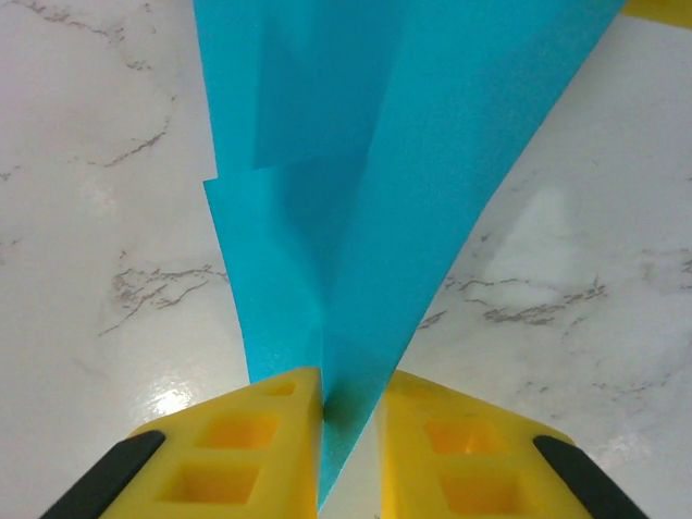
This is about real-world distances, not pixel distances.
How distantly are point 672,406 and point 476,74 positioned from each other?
0.092m

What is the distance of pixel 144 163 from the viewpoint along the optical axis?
0.115 m

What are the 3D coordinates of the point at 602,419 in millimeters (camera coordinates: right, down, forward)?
(62, 39, 102)

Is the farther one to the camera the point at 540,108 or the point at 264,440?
the point at 540,108

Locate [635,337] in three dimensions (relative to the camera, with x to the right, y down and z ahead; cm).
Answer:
(7.0, 1.9, 10.2)

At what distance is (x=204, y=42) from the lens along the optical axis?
11.5 centimetres

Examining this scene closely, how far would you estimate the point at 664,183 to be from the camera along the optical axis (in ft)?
0.341

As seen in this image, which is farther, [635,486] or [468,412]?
[635,486]

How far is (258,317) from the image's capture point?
107 mm

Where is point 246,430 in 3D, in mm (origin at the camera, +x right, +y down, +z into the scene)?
(-17, 29, 71)

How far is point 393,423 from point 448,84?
0.078m

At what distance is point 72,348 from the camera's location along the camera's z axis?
0.113 metres

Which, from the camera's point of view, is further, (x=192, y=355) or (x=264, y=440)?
(x=192, y=355)

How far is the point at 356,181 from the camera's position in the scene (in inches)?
4.19

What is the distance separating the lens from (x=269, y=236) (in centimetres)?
10.5

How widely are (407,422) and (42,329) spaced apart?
104mm

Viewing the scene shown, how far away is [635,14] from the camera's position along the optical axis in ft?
0.351

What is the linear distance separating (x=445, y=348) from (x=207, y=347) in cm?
6.1

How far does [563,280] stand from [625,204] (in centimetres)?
2.4

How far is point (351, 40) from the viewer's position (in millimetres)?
106

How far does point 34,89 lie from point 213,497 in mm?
123
